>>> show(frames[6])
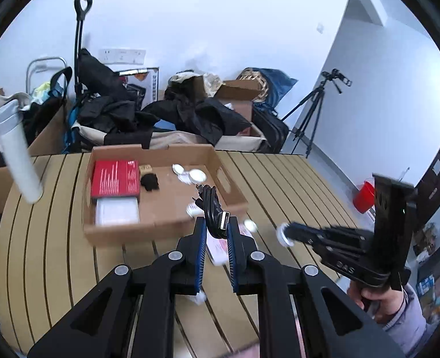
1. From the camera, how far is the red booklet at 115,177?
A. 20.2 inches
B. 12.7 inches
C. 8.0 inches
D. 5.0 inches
B. 12.7 inches
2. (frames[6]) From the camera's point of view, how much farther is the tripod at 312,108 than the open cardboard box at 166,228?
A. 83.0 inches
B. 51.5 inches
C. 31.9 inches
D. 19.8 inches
C. 31.9 inches
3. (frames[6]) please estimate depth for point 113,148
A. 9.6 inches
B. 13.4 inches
B. 13.4 inches
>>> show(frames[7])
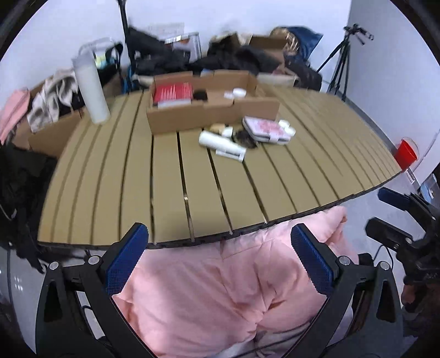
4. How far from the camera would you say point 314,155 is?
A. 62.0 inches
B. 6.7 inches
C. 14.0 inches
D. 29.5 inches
C. 14.0 inches
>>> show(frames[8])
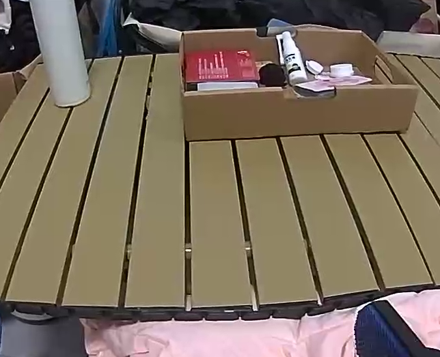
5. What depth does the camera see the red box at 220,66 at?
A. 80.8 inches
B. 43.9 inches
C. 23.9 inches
C. 23.9 inches
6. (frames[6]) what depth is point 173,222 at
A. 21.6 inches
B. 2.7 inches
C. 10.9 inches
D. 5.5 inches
C. 10.9 inches
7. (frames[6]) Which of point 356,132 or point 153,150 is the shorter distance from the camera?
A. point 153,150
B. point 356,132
A. point 153,150
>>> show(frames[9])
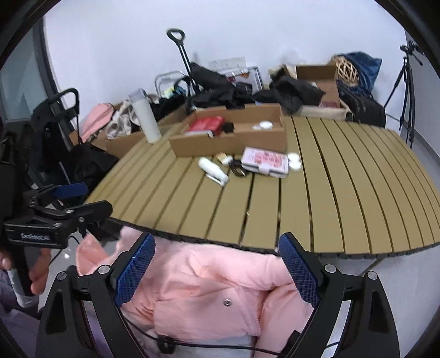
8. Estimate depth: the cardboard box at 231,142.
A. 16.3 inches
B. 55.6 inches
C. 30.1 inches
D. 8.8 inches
A. 16.3 inches
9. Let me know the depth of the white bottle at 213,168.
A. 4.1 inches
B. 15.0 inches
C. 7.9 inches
B. 15.0 inches
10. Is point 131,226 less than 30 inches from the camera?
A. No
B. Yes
B. Yes
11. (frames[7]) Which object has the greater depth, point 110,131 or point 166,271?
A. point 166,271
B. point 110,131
B. point 110,131
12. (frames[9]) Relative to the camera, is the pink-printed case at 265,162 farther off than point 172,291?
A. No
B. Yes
B. Yes
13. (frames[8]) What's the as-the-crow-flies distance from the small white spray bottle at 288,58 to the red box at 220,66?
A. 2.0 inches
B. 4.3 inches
B. 4.3 inches
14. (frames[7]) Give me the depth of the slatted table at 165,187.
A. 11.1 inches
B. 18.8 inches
A. 11.1 inches
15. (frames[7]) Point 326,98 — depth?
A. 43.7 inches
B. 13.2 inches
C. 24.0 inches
C. 24.0 inches
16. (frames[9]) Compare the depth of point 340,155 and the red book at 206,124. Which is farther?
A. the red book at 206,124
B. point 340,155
A. the red book at 206,124
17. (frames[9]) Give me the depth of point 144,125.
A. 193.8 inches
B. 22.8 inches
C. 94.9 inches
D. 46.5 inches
B. 22.8 inches
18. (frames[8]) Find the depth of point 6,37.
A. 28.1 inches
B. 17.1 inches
A. 28.1 inches
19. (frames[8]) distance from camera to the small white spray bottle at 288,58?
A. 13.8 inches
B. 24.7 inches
B. 24.7 inches
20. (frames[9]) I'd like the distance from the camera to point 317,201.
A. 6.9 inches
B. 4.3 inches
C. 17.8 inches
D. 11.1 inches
D. 11.1 inches
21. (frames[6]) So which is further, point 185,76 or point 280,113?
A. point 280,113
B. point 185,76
A. point 280,113
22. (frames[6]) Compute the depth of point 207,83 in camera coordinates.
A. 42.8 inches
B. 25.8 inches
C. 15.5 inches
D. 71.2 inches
B. 25.8 inches
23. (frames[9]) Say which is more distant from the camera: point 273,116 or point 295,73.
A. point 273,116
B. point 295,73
B. point 295,73
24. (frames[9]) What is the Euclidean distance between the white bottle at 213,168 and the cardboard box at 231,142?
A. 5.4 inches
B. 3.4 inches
B. 3.4 inches
